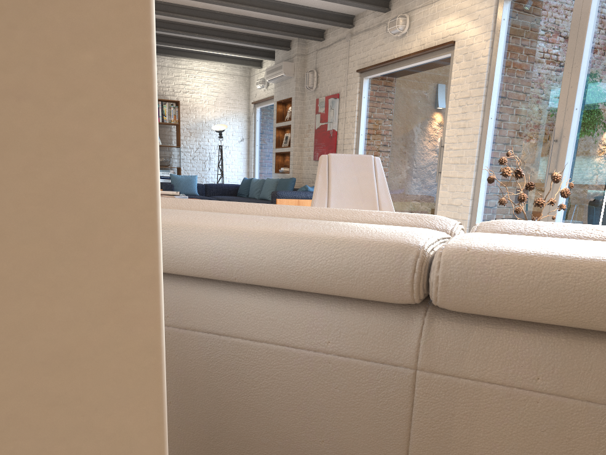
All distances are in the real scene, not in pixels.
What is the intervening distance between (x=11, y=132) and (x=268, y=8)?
7.84 metres

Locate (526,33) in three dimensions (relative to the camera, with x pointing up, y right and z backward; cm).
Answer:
(179, 212, -551)

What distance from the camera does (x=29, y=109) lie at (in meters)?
0.39

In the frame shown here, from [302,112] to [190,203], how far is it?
28.5 feet

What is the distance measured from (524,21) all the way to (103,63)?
5890 millimetres

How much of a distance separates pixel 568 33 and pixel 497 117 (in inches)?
37.5

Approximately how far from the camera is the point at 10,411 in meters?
0.39

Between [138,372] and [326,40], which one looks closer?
[138,372]

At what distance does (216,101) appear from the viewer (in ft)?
38.9

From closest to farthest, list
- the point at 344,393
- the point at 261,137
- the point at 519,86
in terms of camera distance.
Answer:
the point at 344,393 → the point at 519,86 → the point at 261,137

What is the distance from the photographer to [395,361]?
750 millimetres

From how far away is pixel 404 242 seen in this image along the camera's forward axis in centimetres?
75

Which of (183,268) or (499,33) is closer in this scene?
(183,268)

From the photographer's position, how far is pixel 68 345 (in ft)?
1.34

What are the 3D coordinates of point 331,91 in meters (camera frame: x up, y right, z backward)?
(2.05, 0.44, -8.82)

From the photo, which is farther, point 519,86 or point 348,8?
point 348,8

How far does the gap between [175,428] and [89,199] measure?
0.65 metres

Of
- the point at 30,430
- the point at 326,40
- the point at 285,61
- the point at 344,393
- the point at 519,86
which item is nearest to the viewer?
the point at 30,430

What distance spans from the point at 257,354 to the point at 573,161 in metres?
4.84

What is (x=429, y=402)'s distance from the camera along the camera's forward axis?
0.73 m

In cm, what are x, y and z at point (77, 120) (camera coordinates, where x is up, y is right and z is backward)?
(7, -16, -40)

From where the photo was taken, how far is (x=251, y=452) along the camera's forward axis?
866mm

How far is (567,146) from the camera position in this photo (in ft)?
16.2
